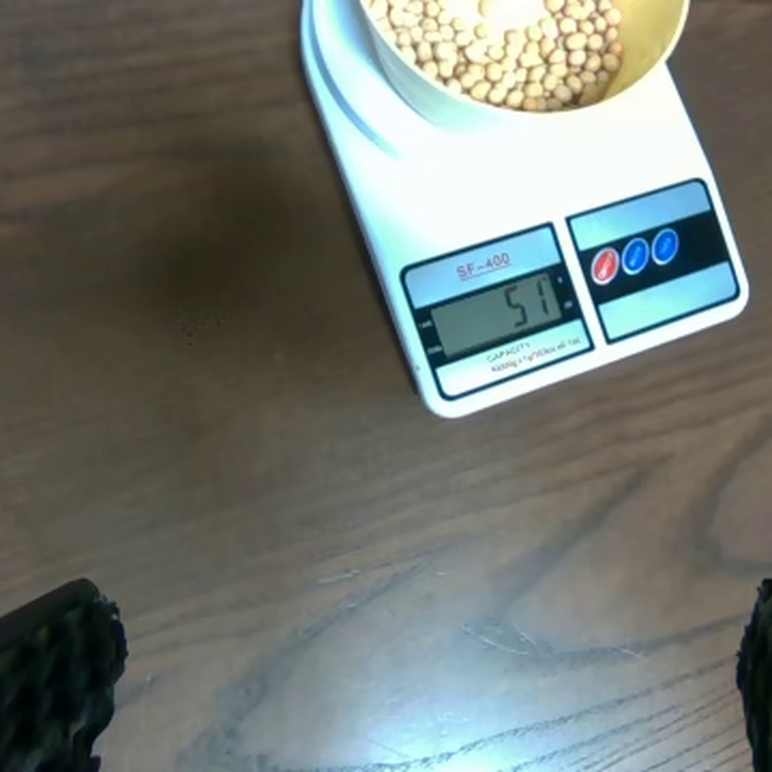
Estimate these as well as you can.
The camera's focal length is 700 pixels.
To make the centring error on the display seen at (513, 309) worse, should the camera be rotated right or left? left
In a list sorted by decreasing x-coordinate, would an object exactly at the image centre come after or before the scale seen at (547, 232)? after
